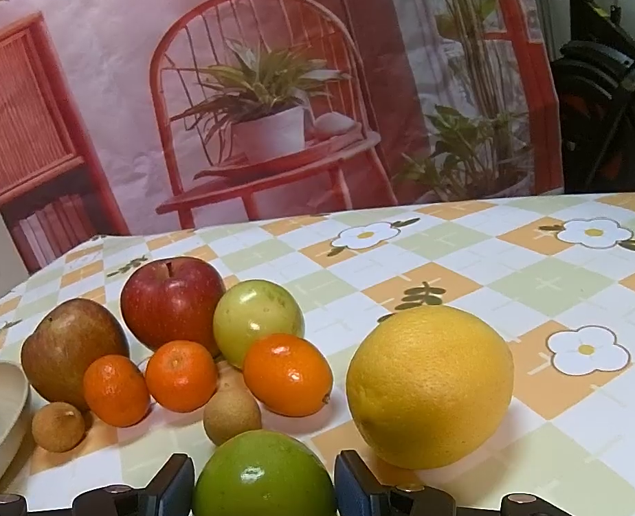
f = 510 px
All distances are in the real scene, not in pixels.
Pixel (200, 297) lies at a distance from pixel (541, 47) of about 1223 mm.
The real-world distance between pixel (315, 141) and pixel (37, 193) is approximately 558 mm.
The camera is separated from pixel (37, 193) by 868 mm.
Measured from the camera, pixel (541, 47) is 1151 mm away.
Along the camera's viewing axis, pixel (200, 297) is 285 mm out.
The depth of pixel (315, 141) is 1045 mm.
